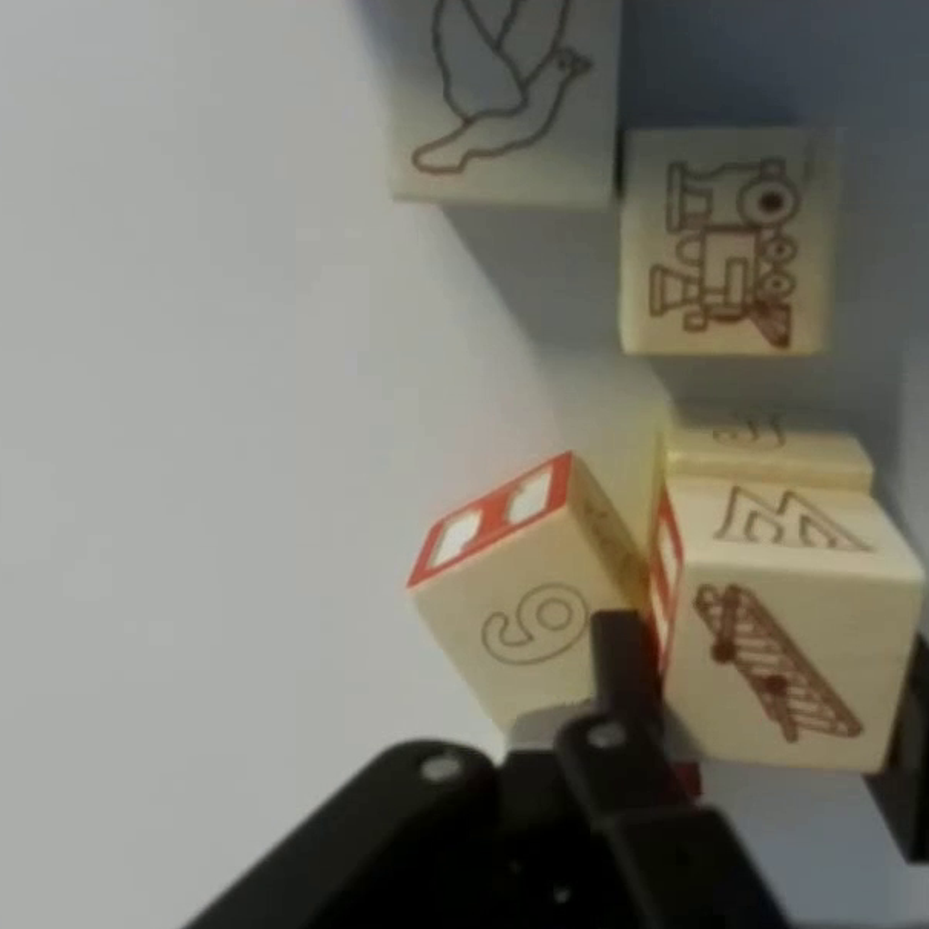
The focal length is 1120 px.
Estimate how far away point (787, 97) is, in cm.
17.1
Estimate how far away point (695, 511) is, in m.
0.156
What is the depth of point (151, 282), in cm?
18.7
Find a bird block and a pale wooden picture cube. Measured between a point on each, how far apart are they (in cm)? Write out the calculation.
Bird block: pixel (503, 46), depth ≈ 14.4 cm
Pale wooden picture cube: pixel (728, 187), depth ≈ 15.0 cm
Difference across the image ≈ 3.4 cm
Depth difference = 15.0 − 14.4 = 0.6 cm
Distance = √(difference across the image² + depth difference²) = √(3.4² + 0.6²) = 3.5 cm
